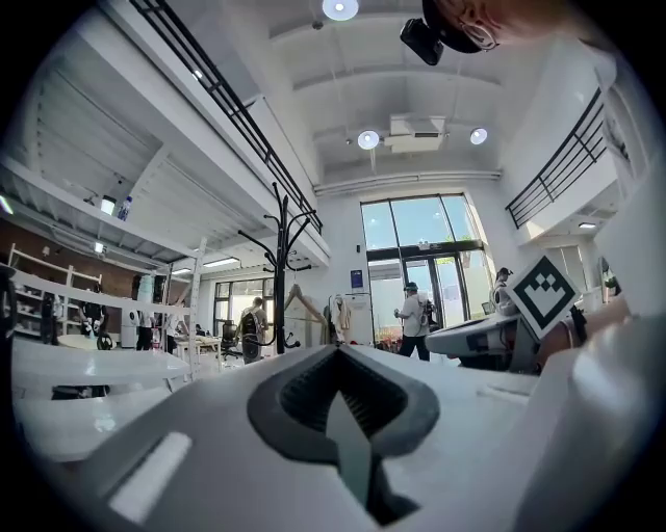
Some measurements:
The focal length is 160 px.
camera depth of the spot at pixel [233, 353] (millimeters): 3643
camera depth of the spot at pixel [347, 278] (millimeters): 3884
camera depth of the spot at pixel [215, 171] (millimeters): 1095
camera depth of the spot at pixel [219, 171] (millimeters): 1104
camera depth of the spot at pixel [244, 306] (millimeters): 4353
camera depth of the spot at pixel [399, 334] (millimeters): 3407
